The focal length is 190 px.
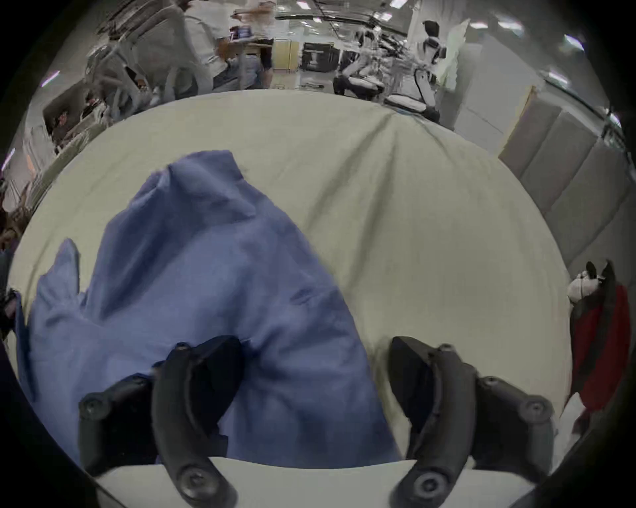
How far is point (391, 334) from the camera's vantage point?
96mm

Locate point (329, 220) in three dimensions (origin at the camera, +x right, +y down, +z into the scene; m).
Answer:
(0.008, -0.024, 0.135)

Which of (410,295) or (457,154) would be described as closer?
(410,295)

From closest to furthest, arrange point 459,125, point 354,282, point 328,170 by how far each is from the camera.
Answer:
point 354,282 → point 328,170 → point 459,125

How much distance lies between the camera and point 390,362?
90mm

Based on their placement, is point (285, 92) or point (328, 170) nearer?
point (328, 170)

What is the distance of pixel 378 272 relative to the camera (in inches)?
4.57

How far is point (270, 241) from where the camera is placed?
0.387ft

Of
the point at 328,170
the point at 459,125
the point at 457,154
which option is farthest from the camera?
the point at 459,125

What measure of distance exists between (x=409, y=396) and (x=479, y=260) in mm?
136

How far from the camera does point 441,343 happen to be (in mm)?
93

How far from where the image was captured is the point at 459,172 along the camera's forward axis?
21.7cm

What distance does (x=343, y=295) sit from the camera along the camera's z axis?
106 millimetres

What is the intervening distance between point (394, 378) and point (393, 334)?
0.026 metres

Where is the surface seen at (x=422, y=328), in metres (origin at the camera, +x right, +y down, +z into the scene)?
(0.063, 0.045, 0.098)

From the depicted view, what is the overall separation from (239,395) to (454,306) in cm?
14.7

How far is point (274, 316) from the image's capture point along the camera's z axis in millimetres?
95

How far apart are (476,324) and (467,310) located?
0.014 meters

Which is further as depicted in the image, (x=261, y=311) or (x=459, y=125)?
(x=459, y=125)

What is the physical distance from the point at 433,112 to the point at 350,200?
2433 mm

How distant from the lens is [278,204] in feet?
0.459

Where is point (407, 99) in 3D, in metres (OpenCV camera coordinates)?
(1.038, -1.806, 1.539)

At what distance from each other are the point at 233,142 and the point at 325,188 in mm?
149
